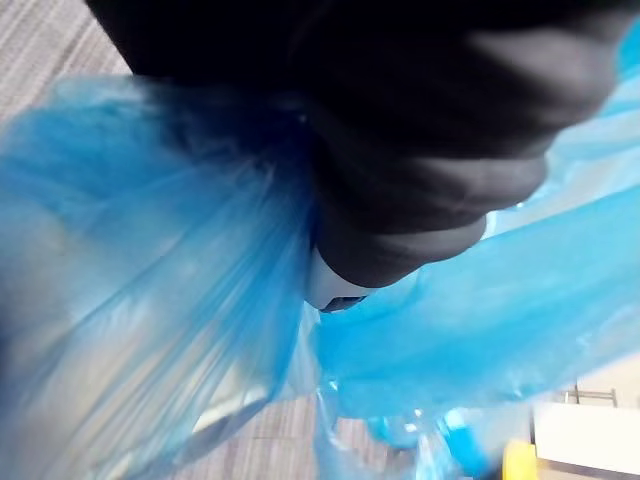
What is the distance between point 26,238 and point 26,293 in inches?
0.60

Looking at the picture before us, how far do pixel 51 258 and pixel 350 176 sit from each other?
3.09 inches

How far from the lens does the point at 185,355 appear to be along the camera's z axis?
8.9cm

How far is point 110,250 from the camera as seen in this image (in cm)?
8.1

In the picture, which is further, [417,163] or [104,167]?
[104,167]

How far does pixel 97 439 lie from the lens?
0.076m

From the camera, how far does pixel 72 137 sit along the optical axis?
7.5cm

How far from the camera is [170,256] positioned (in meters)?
0.085

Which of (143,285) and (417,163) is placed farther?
(143,285)

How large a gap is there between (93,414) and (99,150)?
0.220ft

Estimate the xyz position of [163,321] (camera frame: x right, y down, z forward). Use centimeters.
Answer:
(-4.6, 2.0, 8.6)

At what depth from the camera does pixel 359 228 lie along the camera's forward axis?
0.069 meters

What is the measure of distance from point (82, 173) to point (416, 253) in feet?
0.288

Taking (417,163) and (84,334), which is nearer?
(417,163)

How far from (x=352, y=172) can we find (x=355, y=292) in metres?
0.044

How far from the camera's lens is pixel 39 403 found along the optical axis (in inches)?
2.80

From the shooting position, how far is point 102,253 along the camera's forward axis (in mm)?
81

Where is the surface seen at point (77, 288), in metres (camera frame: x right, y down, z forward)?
(-0.064, 0.010, 0.077)

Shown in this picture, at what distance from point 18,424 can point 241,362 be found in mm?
53

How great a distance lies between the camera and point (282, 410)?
31.79 inches

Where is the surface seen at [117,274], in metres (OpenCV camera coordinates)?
(-0.056, 0.007, 0.081)
